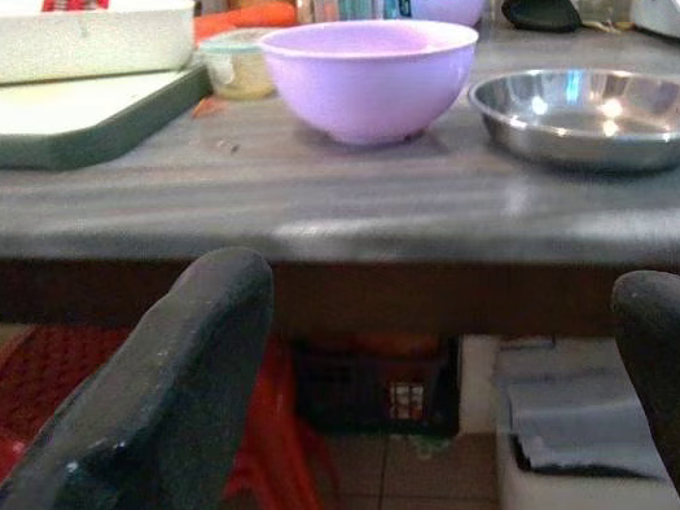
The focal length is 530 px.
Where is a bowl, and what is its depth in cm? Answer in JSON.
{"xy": [369, 75], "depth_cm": 28.5}
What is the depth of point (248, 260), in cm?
9.1
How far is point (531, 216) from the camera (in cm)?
25.9
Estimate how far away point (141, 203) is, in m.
0.281
